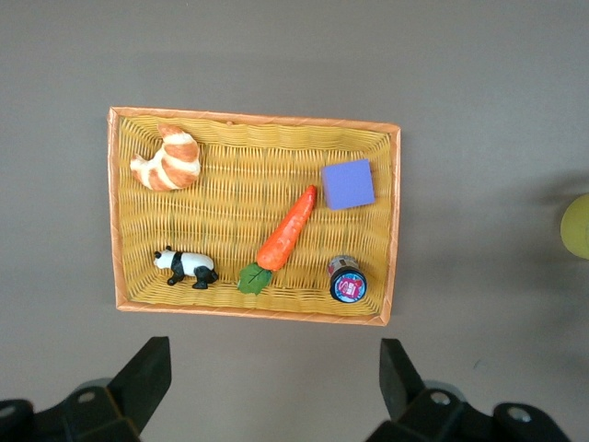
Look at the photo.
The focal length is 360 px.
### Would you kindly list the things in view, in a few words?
Basket, croissant, panda figure, carrot, blue block, small dark-lidded jar, yellow-green object, black gripper fingers.

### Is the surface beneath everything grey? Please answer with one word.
Yes

### What is the distance between the camera and the flat orange-yellow tray @ (253, 118)? A rough figure will do.
19 inches.

### What's the 3D distance the flat orange-yellow tray @ (253, 118) to point (181, 266)? A rough figure will do.
9 inches.

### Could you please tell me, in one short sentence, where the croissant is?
The croissant is in the yellow woven basket.

